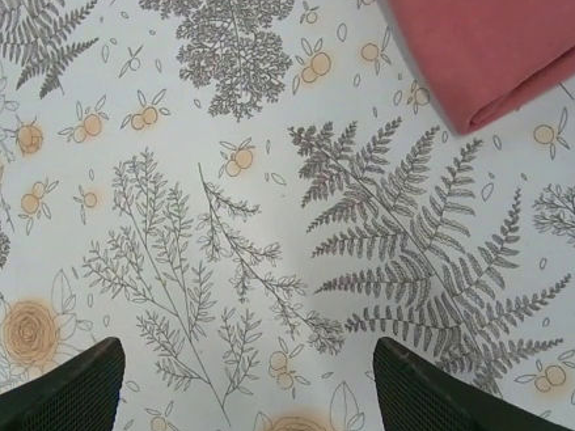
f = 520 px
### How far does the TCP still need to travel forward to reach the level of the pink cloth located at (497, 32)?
13.8 cm

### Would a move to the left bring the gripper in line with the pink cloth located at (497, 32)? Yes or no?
No

